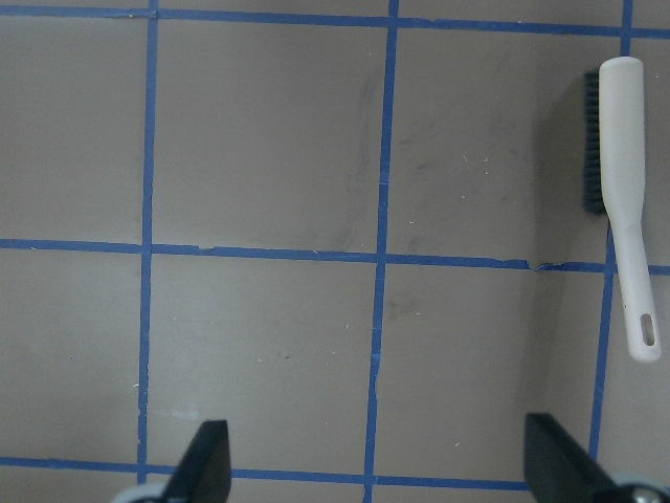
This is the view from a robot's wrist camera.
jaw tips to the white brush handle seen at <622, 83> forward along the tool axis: 30 centimeters
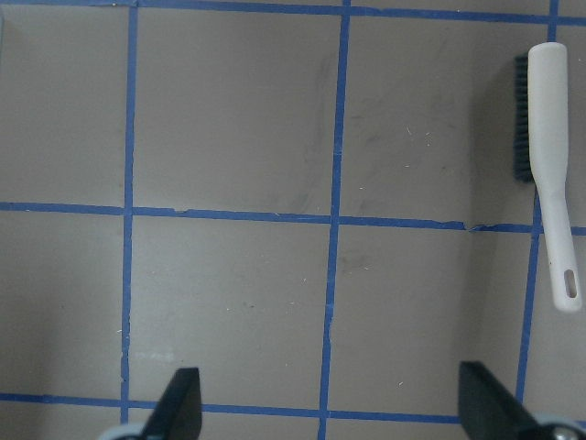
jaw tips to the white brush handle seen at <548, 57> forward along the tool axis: 30 centimeters
